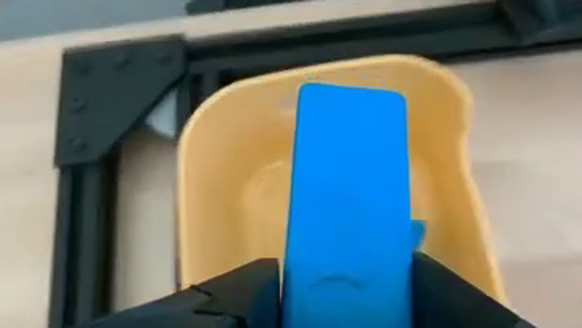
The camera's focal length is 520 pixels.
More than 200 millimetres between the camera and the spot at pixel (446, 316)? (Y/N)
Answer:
N.
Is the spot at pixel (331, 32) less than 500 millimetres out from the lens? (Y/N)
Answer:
Y.
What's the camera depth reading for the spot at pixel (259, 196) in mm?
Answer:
236
